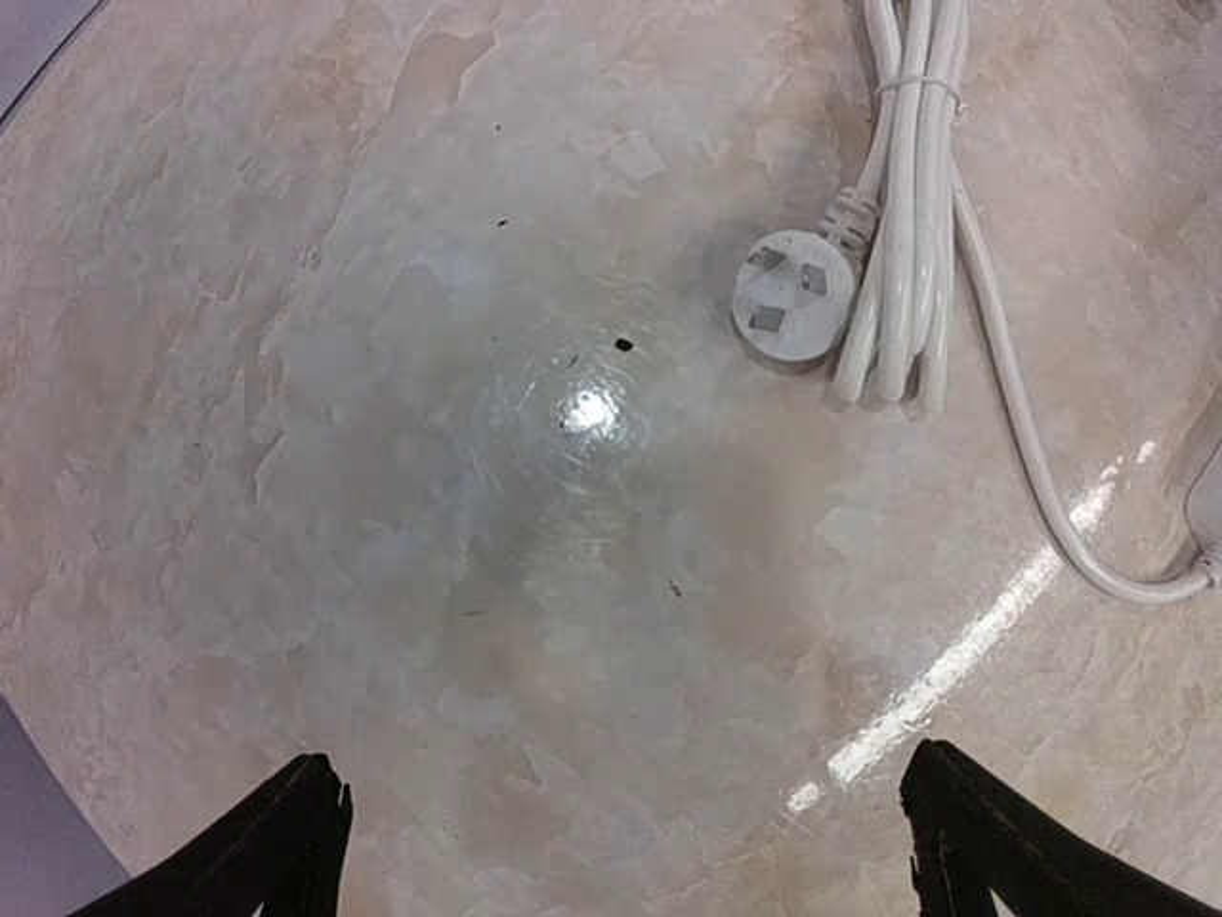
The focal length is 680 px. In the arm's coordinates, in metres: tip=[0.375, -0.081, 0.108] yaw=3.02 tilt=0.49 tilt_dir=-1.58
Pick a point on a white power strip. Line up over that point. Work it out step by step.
White power strip: at (898, 234)
Where the gripper would land: (639, 641)
Error right in the picture ≈ 0.070 m
Error up in the picture ≈ 0.107 m
Picture right, in the arm's axes = (cos(yaw), sin(yaw)) = (cos(3.02), sin(3.02)) = (-0.993, 0.121)
Picture up, in the arm's axes = (-sin(yaw), cos(yaw)) = (-0.121, -0.993)
Move = error right × picture right + error up × picture up = 0.070 × (-0.993, 0.121) + 0.107 × (-0.121, -0.993) = (-0.082, -0.098) m
Goal = tip + move = (0.375, -0.081) + (-0.082, -0.098) = (0.293, -0.179) m
Distance to move = √((-0.082)² + (-0.098)²) = 0.128 m
Lined up before moving (within 0.02 m)? 0.128 ≥ 0.02, so no
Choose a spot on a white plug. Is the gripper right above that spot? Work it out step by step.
White plug: at (795, 287)
Where the gripper would land: (639, 641)
Error right in the picture ≈ 0.045 m
Error up in the picture ≈ 0.097 m
Picture right, in the arm's axes = (cos(yaw), sin(yaw)) = (cos(3.02), sin(3.02)) = (-0.993, 0.121)
Picture up, in the arm's axes = (-sin(yaw), cos(yaw)) = (-0.121, -0.993)
Move = error right × picture right + error up × picture up = 0.045 × (-0.993, 0.121) + 0.097 × (-0.121, -0.993) = (-0.056, -0.091) m
Goal = tip + move = (0.375, -0.081) + (-0.056, -0.091) = (0.319, -0.172) m
Distance to move = √((-0.056)² + (-0.091)²) = 0.107 m
Lined up (within 0.02 m)? 0.107 ≥ 0.02, so no
